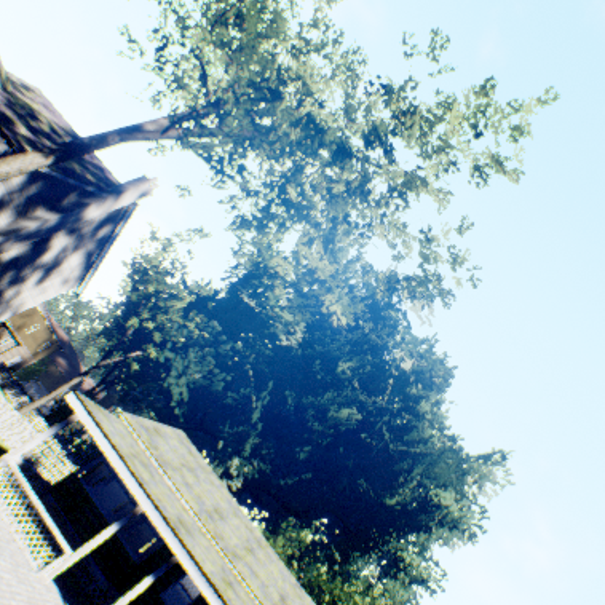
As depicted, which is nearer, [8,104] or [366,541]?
[8,104]

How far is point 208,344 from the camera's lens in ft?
159

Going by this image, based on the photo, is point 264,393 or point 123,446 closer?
point 123,446

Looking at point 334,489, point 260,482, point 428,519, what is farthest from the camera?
point 260,482

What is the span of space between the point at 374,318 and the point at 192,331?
18556 millimetres

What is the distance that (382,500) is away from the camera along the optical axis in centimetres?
5018

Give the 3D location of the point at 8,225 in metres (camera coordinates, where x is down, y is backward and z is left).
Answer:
(-3.60, -27.01, 13.63)

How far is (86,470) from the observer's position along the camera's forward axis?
21.6 meters

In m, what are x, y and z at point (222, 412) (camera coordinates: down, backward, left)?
(11.01, -52.45, 7.45)

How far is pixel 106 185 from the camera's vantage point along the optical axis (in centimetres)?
2911

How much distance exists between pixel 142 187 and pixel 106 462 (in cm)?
1486

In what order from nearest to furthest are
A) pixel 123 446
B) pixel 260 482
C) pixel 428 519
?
pixel 123 446 → pixel 428 519 → pixel 260 482

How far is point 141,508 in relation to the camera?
697 inches

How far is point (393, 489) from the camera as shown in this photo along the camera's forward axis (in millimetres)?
46483

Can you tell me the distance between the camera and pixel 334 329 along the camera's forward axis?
53263 mm

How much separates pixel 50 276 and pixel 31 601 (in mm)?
20727

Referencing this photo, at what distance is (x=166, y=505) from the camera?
1840 centimetres

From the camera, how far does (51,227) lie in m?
27.9

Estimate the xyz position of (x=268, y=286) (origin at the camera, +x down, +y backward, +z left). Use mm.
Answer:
(-1389, -48450, 2732)

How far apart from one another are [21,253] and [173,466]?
559 inches

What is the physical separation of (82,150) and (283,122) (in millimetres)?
10643

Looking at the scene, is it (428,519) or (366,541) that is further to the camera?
(366,541)

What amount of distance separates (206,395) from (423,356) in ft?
72.2
